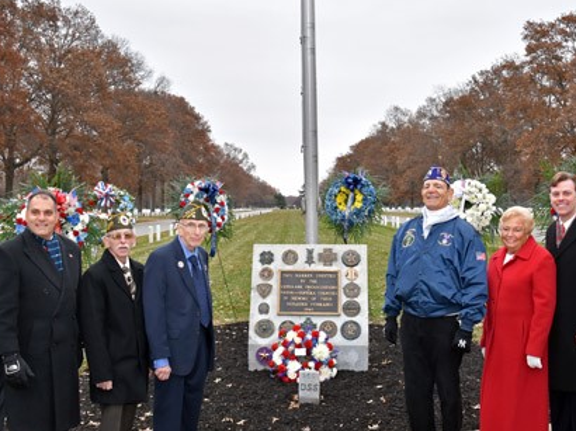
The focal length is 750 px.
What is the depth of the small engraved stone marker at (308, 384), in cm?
680.1
